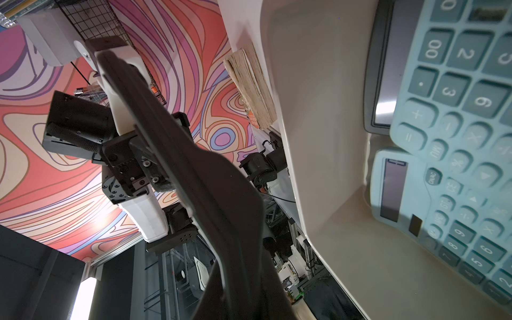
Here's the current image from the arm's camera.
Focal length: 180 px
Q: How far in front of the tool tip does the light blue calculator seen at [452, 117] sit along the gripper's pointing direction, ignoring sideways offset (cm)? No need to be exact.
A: 6 centimeters
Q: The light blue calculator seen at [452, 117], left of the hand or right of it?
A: right
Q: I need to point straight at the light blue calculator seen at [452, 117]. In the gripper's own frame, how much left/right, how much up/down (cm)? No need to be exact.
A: right: 14 centimeters, then up: 6 centimeters
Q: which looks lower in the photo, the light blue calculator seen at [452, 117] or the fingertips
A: the fingertips
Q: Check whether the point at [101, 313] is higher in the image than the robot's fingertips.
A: no
